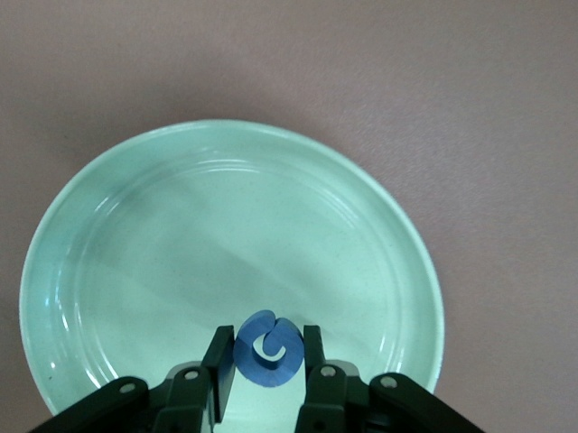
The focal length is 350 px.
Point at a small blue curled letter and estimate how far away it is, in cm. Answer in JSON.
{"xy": [267, 349], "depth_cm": 14.2}
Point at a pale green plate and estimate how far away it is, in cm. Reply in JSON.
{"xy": [226, 225], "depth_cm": 17.3}
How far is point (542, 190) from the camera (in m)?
0.166
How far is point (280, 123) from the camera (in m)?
0.166
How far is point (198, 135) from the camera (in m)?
0.151
